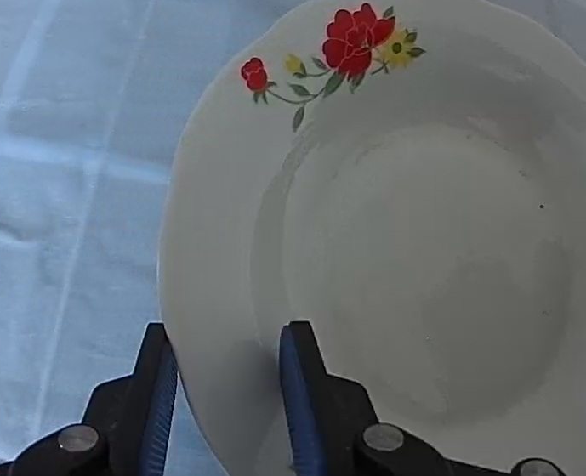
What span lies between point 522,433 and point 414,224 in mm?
77

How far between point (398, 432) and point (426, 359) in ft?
0.245

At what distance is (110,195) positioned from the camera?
0.702ft

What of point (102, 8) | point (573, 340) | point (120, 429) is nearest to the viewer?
point (120, 429)

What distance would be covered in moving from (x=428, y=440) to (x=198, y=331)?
0.250 ft

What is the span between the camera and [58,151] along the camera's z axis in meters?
0.214

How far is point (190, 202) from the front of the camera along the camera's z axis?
124 mm

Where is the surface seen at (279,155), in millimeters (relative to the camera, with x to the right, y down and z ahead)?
(-4, -22, 142)

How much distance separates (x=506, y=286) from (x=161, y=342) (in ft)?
0.377

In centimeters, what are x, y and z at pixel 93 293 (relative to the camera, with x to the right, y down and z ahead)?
(-8.0, 2.3, 20.0)

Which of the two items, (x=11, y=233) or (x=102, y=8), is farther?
(x=102, y=8)

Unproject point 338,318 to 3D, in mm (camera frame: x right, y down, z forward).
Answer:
(13, 23, 151)

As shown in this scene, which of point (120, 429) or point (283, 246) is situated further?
point (283, 246)

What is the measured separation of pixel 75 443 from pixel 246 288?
0.064 meters

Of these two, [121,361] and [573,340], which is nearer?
[573,340]

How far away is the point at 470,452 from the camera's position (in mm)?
141

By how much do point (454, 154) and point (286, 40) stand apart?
71mm

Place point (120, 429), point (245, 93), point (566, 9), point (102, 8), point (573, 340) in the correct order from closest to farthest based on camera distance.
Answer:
point (120, 429) < point (245, 93) < point (573, 340) < point (102, 8) < point (566, 9)

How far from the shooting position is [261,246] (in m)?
0.137

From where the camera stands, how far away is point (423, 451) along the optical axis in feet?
0.256

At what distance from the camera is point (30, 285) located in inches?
7.70

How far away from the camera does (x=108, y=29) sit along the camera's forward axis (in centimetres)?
23.8

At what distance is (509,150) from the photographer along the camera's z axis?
176 millimetres
